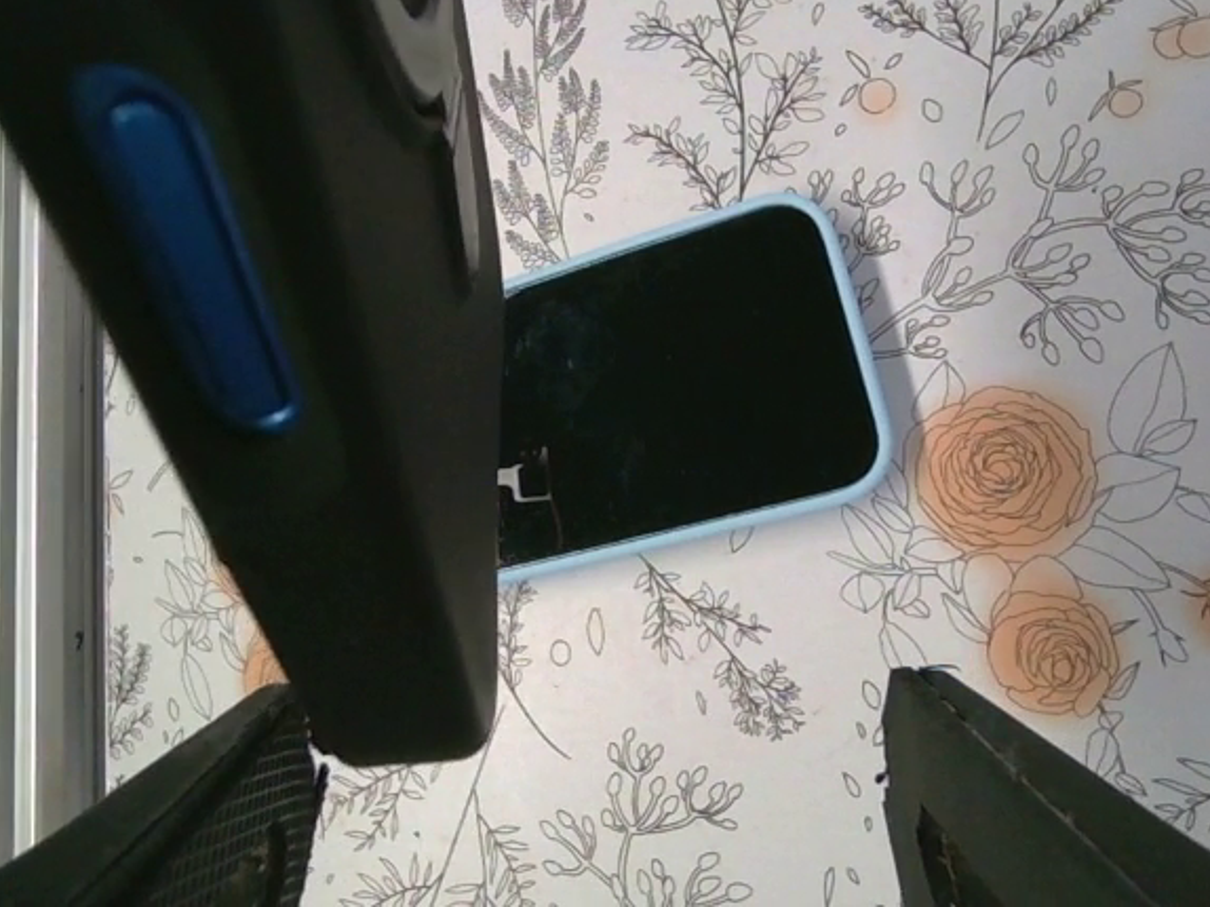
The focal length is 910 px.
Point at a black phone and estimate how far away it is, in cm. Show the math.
Position in the image: (688, 399)
Edges: (631, 240), (705, 535)
Size in the image = sqrt((705 - 631)^2 + (535 - 240)^2) = 304 px
True size: about 7.5 cm
Depth = focal length * true size / size in the image = 910 * 7.5 / 304 = 22.5 cm
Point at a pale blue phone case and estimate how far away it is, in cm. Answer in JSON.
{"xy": [707, 220], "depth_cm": 22.0}
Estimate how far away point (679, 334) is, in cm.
22.2
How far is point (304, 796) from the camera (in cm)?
9.3
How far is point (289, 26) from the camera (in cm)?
3.7
